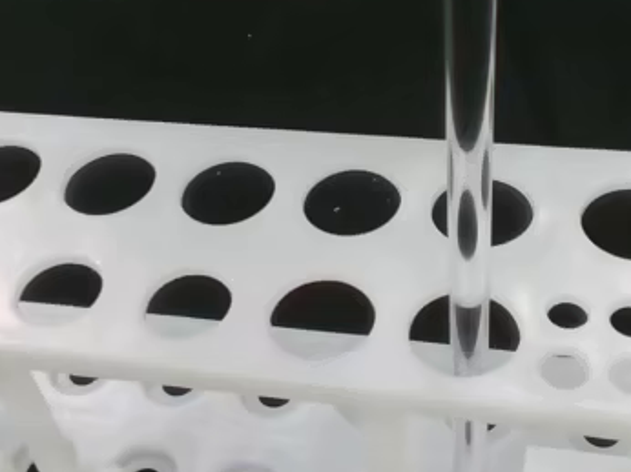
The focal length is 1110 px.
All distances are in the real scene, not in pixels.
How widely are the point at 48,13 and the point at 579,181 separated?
27.9 cm

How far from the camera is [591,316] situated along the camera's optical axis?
218 millimetres

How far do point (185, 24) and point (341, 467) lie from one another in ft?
0.69

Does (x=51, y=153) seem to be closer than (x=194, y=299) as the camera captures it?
Yes

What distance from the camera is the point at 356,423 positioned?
30.6cm

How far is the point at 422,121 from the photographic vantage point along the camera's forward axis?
1.276 feet

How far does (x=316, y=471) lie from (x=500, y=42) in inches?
7.43

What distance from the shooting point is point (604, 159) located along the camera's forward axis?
0.801ft

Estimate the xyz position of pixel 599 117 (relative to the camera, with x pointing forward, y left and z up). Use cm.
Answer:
(38.1, -9.7, 4.1)

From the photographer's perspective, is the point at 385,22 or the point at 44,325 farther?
the point at 385,22

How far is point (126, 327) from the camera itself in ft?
0.74

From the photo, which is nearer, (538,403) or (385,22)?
(538,403)

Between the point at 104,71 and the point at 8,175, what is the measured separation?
0.16 m

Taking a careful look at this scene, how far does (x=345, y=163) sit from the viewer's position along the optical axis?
253mm

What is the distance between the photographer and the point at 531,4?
1.391 feet

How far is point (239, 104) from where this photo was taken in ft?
1.32

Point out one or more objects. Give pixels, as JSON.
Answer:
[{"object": "rod", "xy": [467, 133]}]

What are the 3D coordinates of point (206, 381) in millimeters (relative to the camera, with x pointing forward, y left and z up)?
(220, 21, -29)
